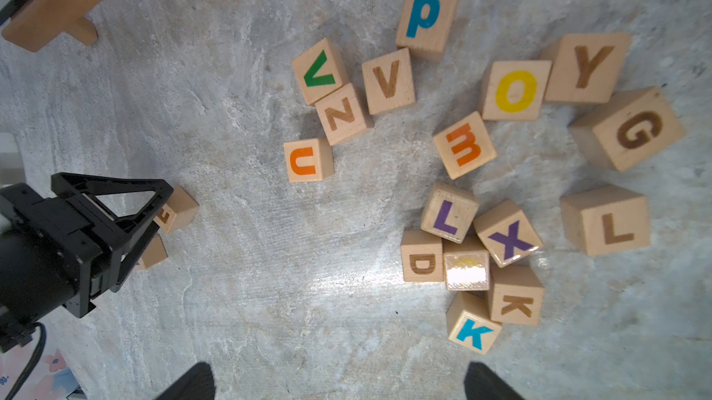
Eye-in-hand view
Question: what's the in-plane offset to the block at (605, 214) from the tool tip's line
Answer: 0.154 metres right and 0.023 metres up

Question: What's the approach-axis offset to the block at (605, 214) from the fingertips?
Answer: 0.081 metres

